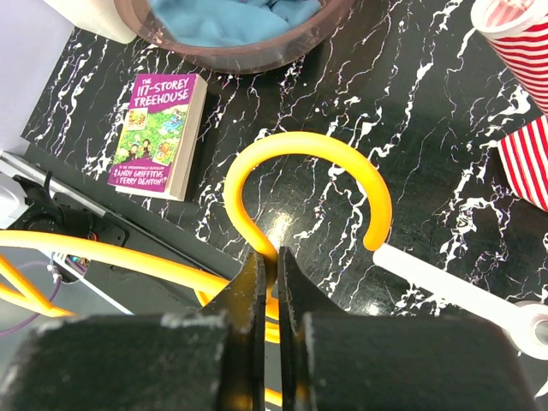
I wonder if pixel x=251, y=239 is further away from the camera than pixel x=424, y=41. Return JSON. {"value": false}
I wonder if pixel x=185, y=86 is further away from the camera than pixel x=15, y=253. Return JSON. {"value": false}
I wonder if pixel x=55, y=64 is further away from the camera than pixel x=404, y=297. Return JSON. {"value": true}
Depth of pixel x=430, y=80 from the viewer? (in centimeters) Return JSON. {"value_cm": 46.0}
